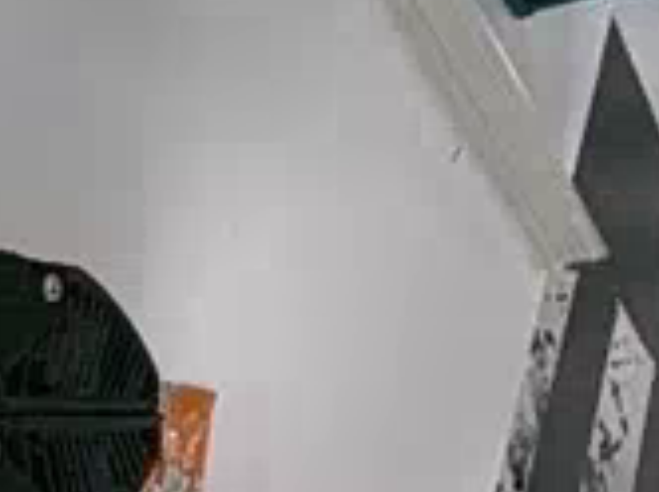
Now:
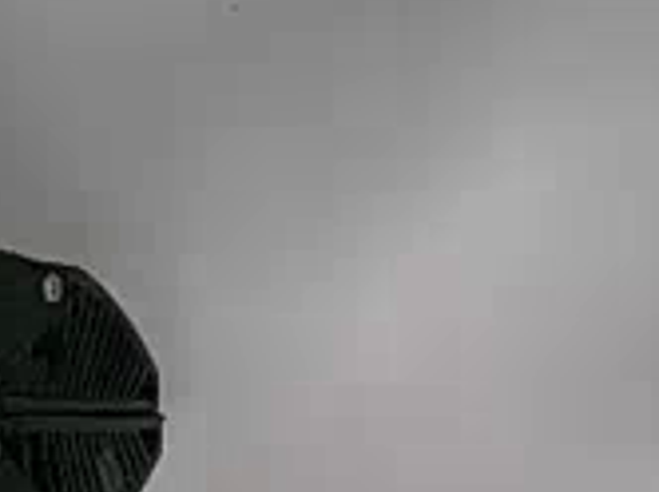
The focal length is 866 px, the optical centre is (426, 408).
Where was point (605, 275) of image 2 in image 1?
[330, 209]
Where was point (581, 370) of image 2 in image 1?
[335, 284]
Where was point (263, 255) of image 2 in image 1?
[70, 217]
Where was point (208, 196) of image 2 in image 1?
[17, 176]
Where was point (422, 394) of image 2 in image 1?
[219, 314]
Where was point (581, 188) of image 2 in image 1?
[291, 144]
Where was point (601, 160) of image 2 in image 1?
[299, 122]
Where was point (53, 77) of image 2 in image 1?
out of view
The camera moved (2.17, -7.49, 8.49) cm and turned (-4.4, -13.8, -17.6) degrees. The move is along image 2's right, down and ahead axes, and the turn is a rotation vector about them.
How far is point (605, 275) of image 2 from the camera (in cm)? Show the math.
Match in image 1: (330, 209)
Lens distortion: small
Corrected for the turn = (330, 209) rotated by (4.4, 13.8, 17.6) degrees = (614, 148)
Parallax in y = 148 − 275 = -127 px
Pixels from centre = 148 − 408 = -260 px
Depth = (focal length × move down − pixels from centre × move ahead) ÷ parallax = (866 × (-7.49) − (-260) × 8.49) ÷ (-127) = (-6486.34 − (-2207.4)) ÷ (-127) = -4278.94 ÷ (-127) = 33.7 cm
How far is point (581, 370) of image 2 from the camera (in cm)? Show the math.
Match in image 1: (335, 284)
Lens distortion: small
Corrected for the turn = (335, 284) rotated by (4.4, 13.8, 17.6) degrees = (595, 225)
Parallax in y = 225 − 370 = -145 px
Pixels from centre = 225 − 408 = -183 px
Depth = (focal length × move down − pixels from centre × move ahead) ÷ parallax = (866 × (-7.49) − (-183) × 8.49) ÷ (-145) = (-6486.34 − (-1553.67)) ÷ (-145) = -4932.67 ÷ (-145) = 34.0 cm
